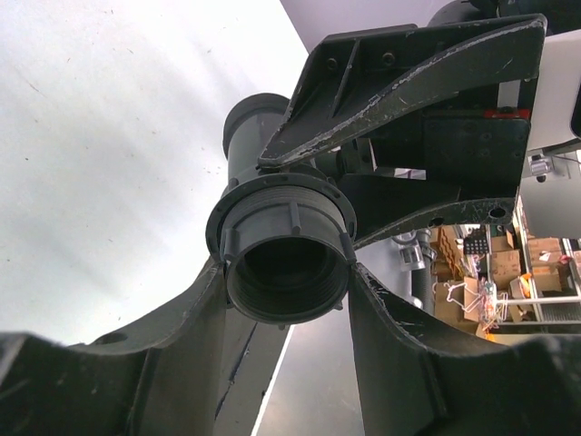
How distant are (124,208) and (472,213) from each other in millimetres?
291

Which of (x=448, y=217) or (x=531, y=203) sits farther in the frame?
(x=531, y=203)

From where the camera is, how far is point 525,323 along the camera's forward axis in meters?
3.591

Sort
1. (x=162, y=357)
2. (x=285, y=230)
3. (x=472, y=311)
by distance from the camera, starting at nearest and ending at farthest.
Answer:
(x=162, y=357) < (x=285, y=230) < (x=472, y=311)

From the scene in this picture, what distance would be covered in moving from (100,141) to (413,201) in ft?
0.925

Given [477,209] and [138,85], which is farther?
[138,85]

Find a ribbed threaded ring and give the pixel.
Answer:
(285, 232)

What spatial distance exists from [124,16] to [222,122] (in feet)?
0.499

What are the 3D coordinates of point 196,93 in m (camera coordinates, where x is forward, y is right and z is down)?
(0.434, -0.119, -0.157)

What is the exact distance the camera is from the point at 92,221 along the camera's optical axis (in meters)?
0.306

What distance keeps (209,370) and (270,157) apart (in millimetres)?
89

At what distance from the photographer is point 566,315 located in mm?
3545

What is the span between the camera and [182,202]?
15.19 inches

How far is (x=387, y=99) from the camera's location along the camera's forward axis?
0.496 feet

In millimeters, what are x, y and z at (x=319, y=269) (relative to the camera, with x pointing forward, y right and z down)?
(164, 12, 22)

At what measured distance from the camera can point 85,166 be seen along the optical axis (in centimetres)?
31.0

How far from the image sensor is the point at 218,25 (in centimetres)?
49.3

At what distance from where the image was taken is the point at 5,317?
246mm
